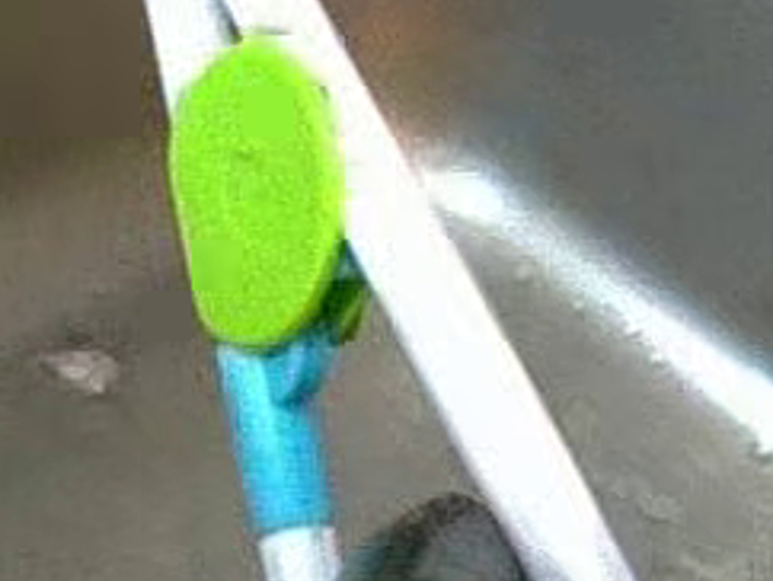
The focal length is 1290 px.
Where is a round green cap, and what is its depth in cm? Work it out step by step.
Position in the image: (253, 167)
Endpoints: (231, 50), (288, 335)
Apparent size = √((288 - 231)² + (335 - 50)²) = 291 px
True size ≈ 2.6 cm
Distance = focal length · true size / apparent size = 1290 · 2.6 / 291 = 11.5 cm
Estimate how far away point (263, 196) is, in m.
0.12
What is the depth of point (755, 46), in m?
0.35
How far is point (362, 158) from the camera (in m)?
0.11
